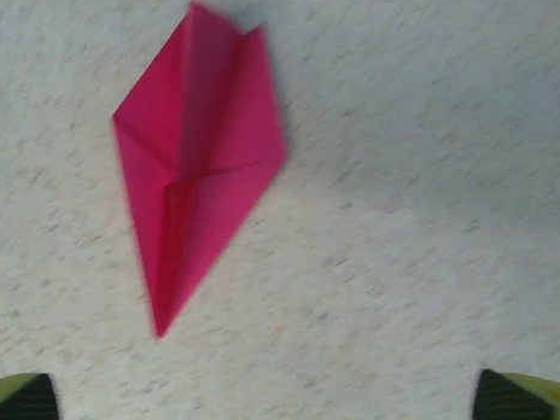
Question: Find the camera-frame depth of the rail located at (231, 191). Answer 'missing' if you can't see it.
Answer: missing

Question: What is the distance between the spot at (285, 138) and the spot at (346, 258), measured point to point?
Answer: 85mm.

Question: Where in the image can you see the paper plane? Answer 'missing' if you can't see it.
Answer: (192, 187)

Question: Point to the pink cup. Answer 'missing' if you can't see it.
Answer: missing

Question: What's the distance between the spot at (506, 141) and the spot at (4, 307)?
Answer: 327mm.

